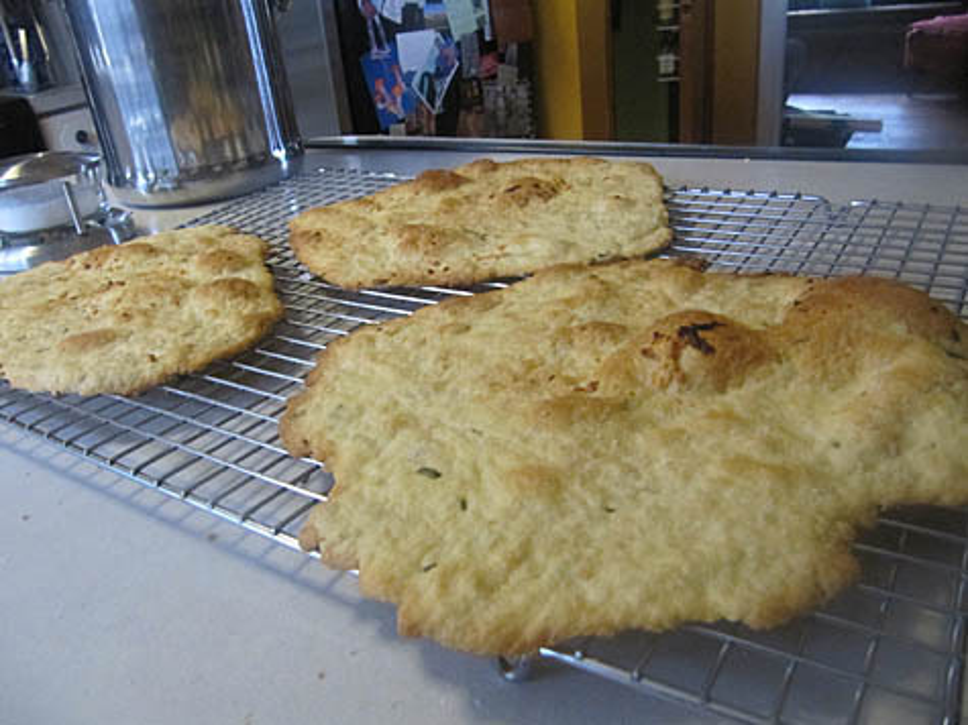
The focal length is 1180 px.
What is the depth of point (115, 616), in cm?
47.2
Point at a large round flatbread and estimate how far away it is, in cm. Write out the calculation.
Position in the image: (486, 222)
Endpoints: (294, 247), (661, 202)
Span in pixels = √((661 − 294)² + (247 − 202)²) = 370 px
True span ≈ 22.0 cm
Distance = focal length × true span ÷ span in pixels = 1180 × 22.0 ÷ 370 = 70.2 cm
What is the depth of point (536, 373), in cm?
53.7
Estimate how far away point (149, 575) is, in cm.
48.8
